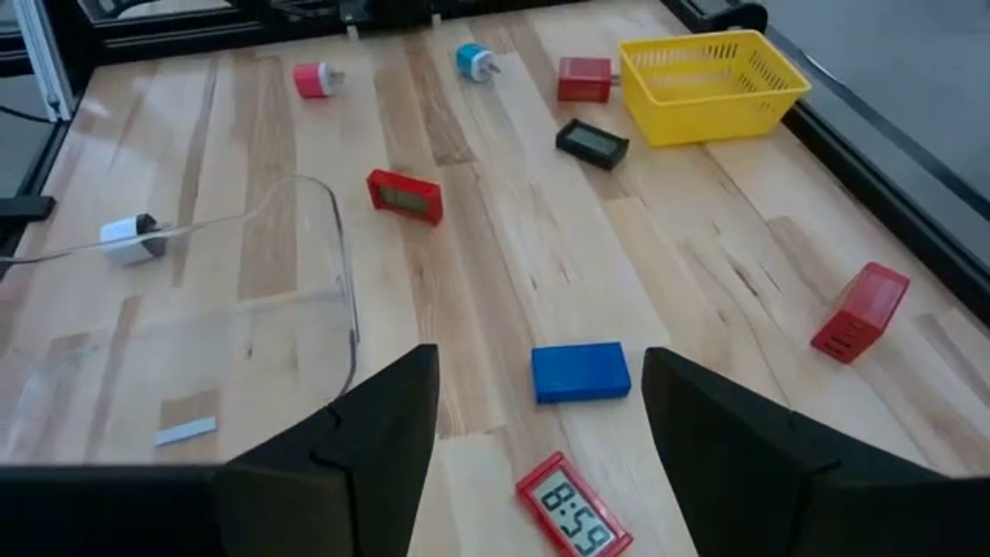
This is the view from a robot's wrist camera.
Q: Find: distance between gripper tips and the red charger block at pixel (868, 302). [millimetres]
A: It's 317 millimetres.
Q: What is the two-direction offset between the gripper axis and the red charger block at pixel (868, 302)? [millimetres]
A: Move the gripper 233 millimetres to the right and 71 millimetres down.
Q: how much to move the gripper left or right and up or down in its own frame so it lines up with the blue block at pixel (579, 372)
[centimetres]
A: The in-plane displacement from the gripper axis to the blue block at pixel (579, 372) amounts to 4.5 centimetres to the right and 11.7 centimetres down.
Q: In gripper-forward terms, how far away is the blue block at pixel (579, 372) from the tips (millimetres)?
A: Approx. 194 millimetres.
